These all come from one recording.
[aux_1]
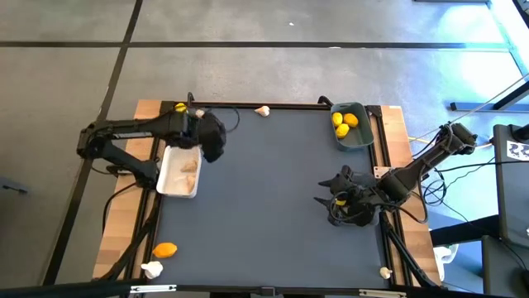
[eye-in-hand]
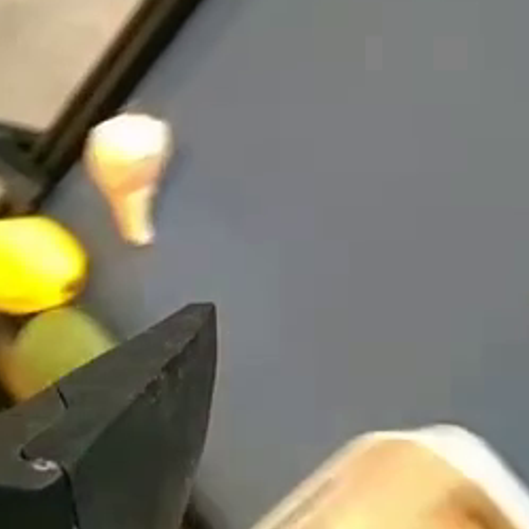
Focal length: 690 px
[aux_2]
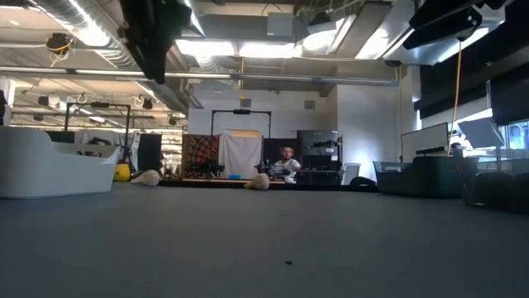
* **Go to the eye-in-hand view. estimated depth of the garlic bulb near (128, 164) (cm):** 34
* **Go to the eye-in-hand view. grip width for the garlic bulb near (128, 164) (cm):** 4
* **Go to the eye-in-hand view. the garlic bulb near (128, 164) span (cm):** 6
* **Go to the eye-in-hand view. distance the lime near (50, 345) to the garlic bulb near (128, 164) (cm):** 10
